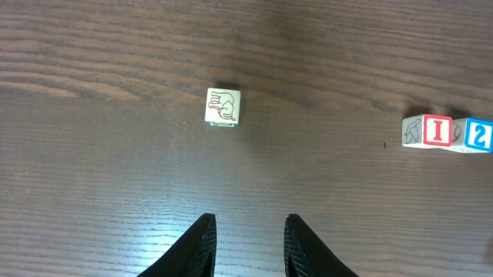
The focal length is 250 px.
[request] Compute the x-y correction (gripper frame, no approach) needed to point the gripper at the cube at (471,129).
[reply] Right 215 mm and down 25 mm.
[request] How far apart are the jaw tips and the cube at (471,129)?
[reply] 262 mm.
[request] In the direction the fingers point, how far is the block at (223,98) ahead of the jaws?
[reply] 147 mm.
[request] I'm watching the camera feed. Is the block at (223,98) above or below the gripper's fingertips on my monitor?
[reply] Above.
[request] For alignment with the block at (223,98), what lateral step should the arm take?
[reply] Left 22 mm.
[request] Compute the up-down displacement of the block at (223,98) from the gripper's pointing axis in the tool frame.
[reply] Up 5 mm.
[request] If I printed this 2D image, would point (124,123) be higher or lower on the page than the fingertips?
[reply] Higher.
